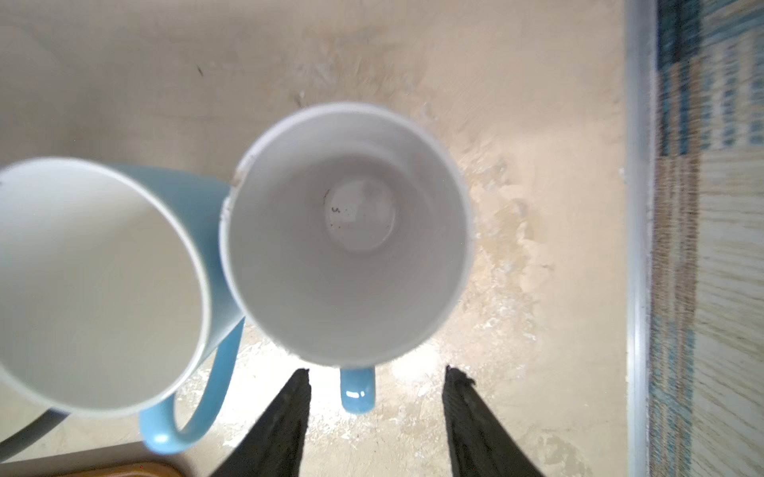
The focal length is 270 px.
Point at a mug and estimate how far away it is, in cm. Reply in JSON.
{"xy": [346, 227], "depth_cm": 18.9}
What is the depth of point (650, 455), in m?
0.271
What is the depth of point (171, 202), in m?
0.086
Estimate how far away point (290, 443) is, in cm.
7.5
